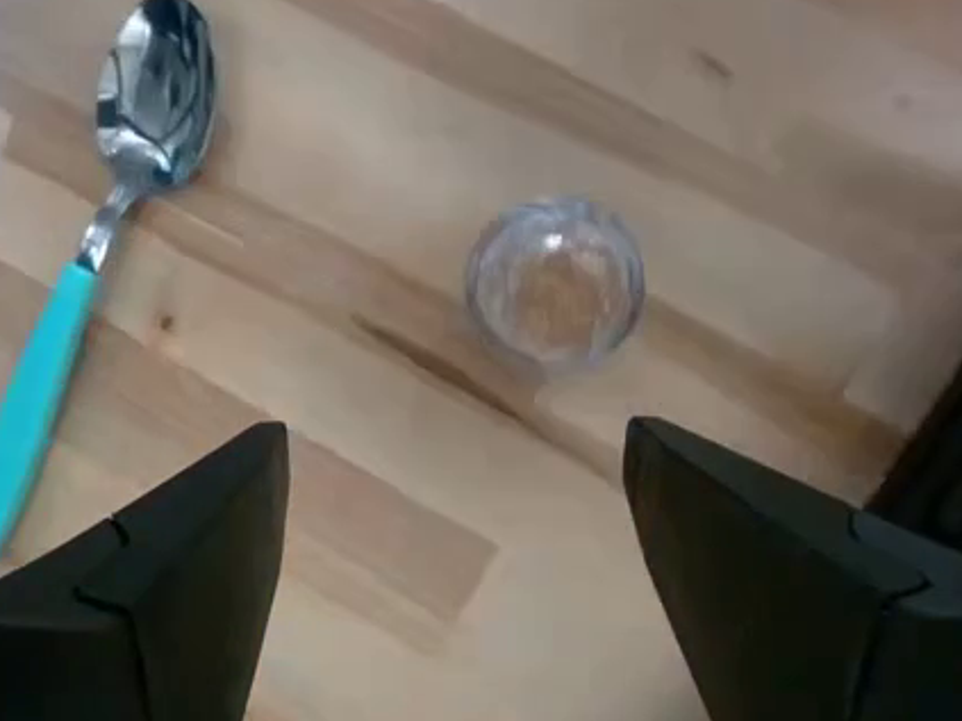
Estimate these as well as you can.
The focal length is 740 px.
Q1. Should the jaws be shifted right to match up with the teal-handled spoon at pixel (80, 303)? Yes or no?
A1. No

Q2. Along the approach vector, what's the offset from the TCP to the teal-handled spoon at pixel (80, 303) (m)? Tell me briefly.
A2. Around 0.118 m to go.

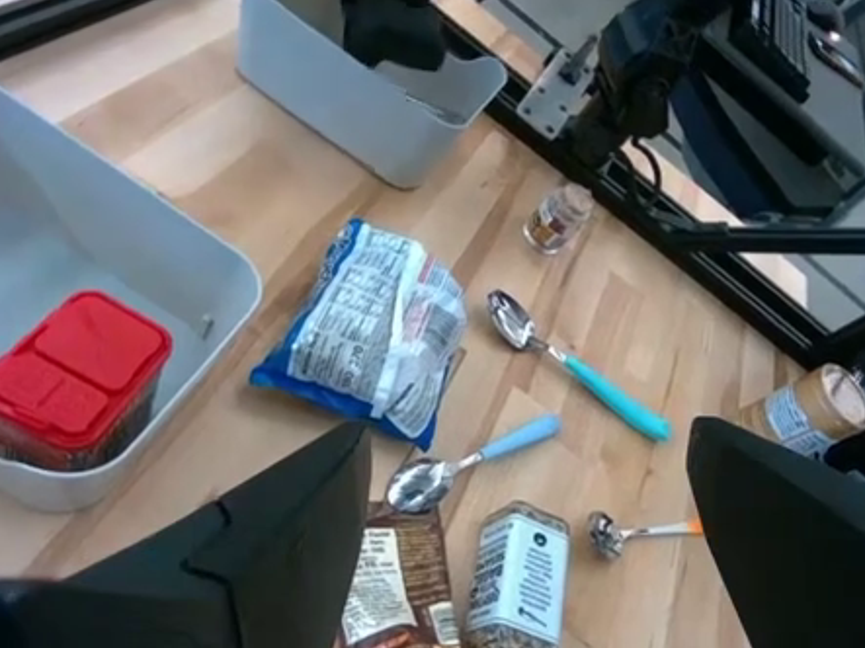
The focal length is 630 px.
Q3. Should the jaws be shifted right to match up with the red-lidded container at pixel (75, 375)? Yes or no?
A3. No

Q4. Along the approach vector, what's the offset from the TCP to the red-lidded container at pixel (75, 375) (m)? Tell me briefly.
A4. Around 0.134 m to go.

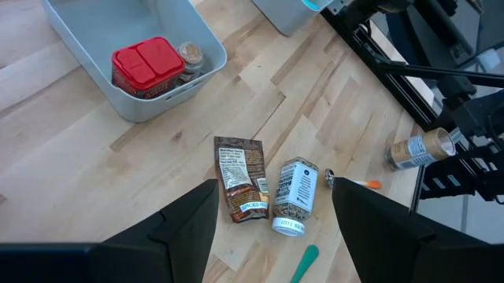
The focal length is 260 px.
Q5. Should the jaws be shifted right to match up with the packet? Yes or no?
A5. No

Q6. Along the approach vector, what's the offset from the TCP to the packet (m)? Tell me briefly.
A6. Around 0.215 m to go.

